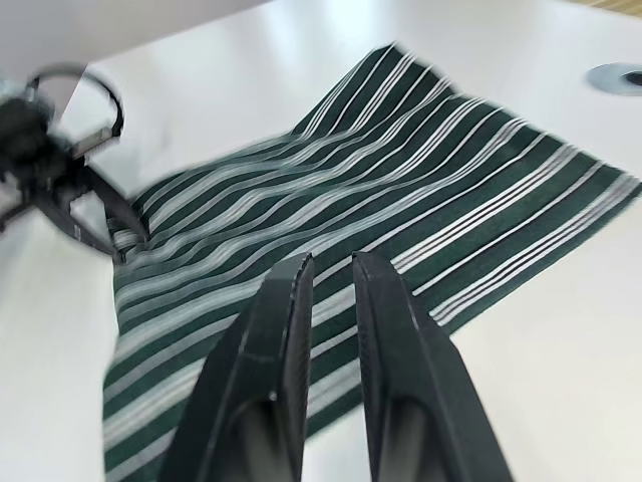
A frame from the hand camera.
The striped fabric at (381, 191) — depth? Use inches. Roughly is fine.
9

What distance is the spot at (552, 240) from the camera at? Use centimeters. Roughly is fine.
17

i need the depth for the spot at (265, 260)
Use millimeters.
205

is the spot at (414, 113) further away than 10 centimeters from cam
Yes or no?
yes

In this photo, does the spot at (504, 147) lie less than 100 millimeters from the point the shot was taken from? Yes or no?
no

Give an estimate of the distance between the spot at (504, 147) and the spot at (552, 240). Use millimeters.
85

